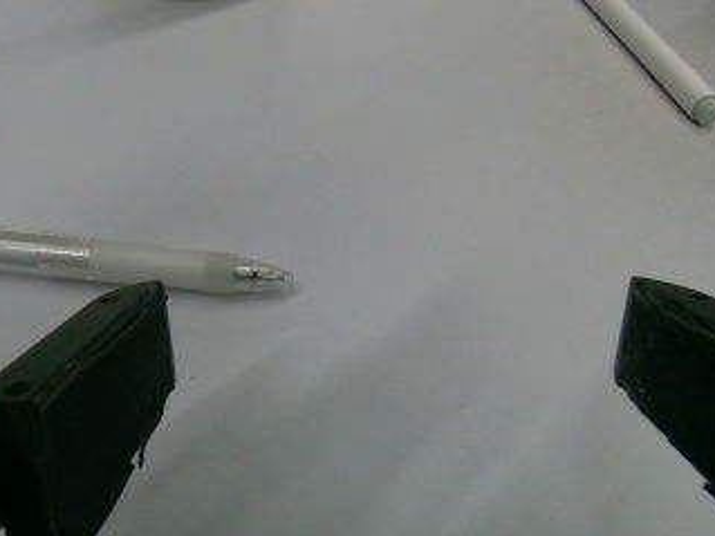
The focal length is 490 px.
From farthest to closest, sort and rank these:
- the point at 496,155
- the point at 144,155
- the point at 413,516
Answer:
the point at 496,155 → the point at 144,155 → the point at 413,516

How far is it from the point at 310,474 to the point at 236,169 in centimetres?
10.2

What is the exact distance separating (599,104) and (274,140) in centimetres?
14.7

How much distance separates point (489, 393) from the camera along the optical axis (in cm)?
13.4

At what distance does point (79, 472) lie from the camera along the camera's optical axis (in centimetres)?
6.3

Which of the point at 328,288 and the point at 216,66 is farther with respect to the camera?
the point at 216,66

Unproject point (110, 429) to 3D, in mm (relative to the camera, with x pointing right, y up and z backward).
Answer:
(-36, -24, -70)

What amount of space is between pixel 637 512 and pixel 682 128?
0.565 ft

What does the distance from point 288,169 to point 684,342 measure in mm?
129

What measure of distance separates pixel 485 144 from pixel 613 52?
11.2 centimetres

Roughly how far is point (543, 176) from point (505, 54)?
3.13 inches

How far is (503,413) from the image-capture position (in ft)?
0.43

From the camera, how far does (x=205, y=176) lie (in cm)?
16.1

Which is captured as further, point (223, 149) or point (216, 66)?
point (216, 66)

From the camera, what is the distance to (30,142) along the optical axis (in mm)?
158

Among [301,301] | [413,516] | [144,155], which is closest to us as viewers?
[413,516]

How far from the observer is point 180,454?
0.370 feet

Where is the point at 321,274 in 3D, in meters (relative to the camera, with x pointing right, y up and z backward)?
(-0.011, -0.002, -0.147)

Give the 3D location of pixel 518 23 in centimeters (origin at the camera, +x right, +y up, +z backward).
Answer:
(8.2, 12.5, -24.9)

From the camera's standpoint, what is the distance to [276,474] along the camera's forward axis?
0.11 m

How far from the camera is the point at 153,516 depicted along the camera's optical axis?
0.344 feet

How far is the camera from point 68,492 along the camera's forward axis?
61 mm

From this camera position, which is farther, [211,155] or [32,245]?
[211,155]
